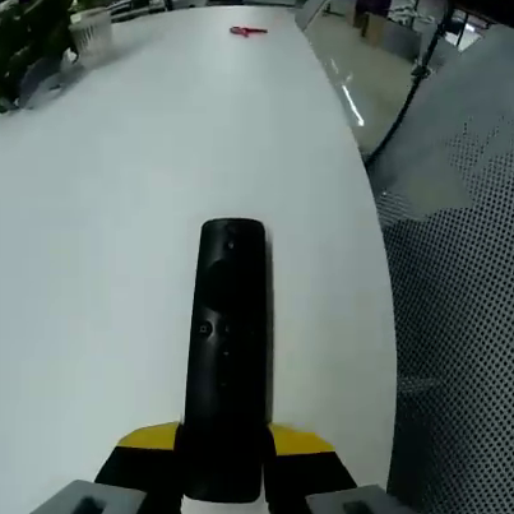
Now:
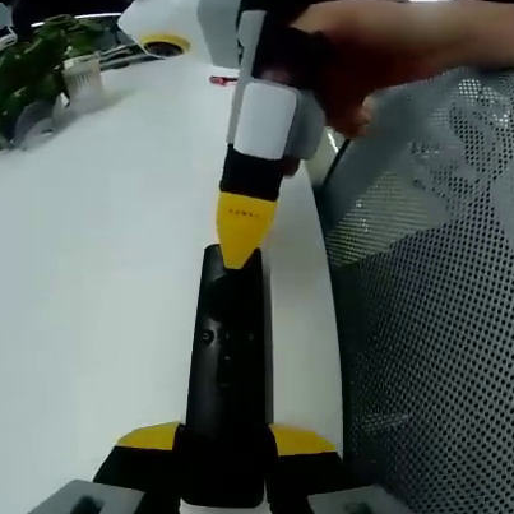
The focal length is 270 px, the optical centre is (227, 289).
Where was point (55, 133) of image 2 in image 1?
[63, 90]
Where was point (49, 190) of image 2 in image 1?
[63, 151]
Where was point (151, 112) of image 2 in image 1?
[169, 64]
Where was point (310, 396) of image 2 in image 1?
[360, 377]
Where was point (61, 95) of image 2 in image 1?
[68, 50]
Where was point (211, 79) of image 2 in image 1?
[231, 30]
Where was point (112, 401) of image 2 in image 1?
[162, 387]
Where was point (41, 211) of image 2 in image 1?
[57, 174]
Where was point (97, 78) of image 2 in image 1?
[107, 30]
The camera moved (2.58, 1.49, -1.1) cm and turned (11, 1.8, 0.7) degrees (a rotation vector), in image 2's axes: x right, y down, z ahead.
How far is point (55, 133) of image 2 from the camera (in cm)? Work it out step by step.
Same point in image 1: (63, 90)
Lens distortion: too large to triangulate
Depth ≈ 39.2 cm
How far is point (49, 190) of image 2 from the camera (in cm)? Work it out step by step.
Same point in image 1: (63, 151)
Lens distortion: too large to triangulate
Depth ≈ 25.8 cm
